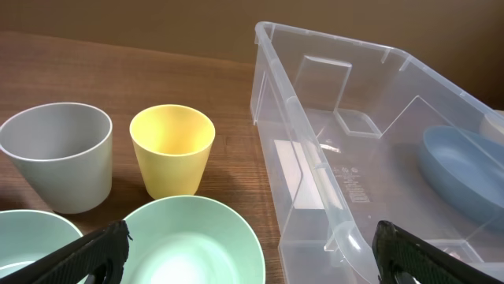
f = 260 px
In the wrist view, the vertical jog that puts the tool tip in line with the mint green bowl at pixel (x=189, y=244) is 4.8 inches down.
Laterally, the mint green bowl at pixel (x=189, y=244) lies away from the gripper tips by 2.3 inches to the left.
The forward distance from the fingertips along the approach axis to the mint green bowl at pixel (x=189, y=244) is 4.1 inches.
